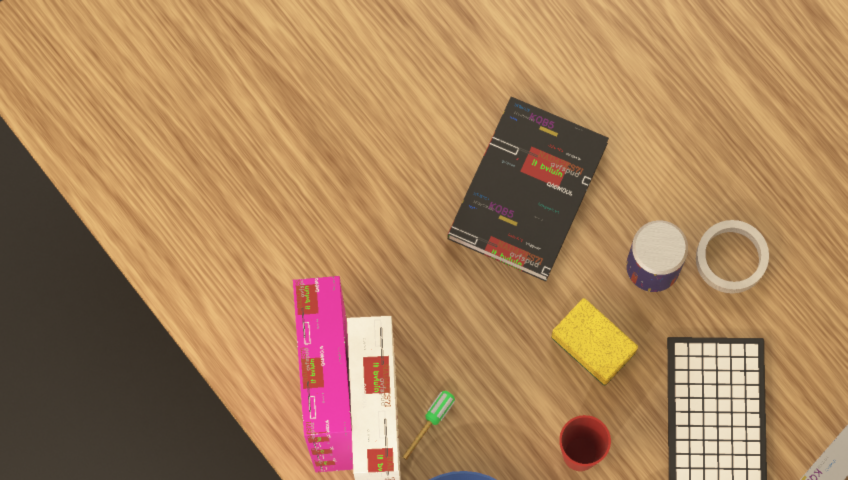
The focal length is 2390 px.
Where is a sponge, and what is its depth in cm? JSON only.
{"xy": [594, 341], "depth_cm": 320.3}
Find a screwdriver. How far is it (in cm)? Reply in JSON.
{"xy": [433, 417], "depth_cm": 319.6}
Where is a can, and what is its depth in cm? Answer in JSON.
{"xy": [656, 256], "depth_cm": 315.9}
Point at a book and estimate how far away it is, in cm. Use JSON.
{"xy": [528, 188], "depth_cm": 326.9}
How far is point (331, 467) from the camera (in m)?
3.17
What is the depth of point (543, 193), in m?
3.27
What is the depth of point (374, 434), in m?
2.92
